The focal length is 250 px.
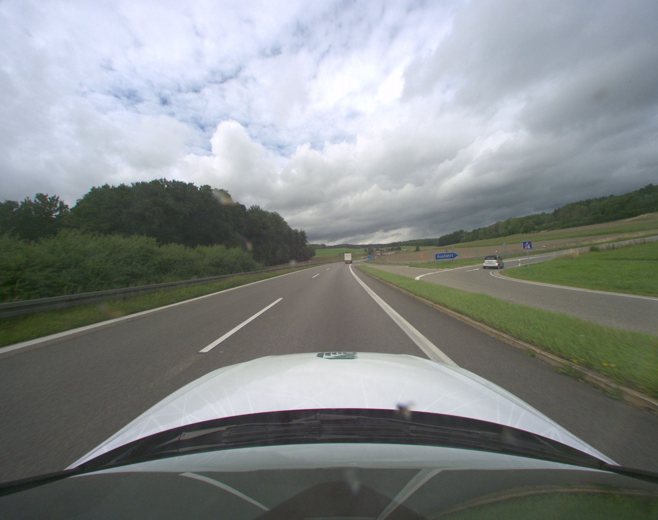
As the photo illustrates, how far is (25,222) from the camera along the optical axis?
5800 centimetres

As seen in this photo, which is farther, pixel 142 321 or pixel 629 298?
pixel 629 298

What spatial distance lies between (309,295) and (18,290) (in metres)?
8.43

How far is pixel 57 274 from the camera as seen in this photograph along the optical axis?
7.14 meters

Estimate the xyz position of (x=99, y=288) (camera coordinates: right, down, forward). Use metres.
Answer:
(-7.80, 0.97, 8.21)

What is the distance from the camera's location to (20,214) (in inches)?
2222

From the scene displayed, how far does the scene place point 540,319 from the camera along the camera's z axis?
4.50 meters

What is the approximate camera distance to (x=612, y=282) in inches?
431

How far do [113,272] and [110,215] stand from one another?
69.3 meters

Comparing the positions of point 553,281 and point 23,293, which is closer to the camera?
point 23,293

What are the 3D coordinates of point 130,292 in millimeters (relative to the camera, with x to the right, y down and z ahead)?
(-6998, 1147, 8463)

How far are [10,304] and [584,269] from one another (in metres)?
27.2

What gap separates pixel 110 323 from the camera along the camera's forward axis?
647 centimetres

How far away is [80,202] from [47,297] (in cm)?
7772

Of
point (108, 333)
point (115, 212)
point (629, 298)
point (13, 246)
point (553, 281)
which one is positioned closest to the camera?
point (108, 333)

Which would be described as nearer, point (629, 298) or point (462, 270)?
point (629, 298)

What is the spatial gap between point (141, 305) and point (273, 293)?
5033mm

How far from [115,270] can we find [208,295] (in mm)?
3601

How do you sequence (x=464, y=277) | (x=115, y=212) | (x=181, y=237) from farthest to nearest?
1. (x=181, y=237)
2. (x=115, y=212)
3. (x=464, y=277)

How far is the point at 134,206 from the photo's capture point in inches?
2460

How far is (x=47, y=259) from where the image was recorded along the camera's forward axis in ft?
24.5

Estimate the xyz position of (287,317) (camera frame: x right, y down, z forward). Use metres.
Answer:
(-1.23, 1.56, 6.61)

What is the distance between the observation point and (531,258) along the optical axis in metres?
36.0
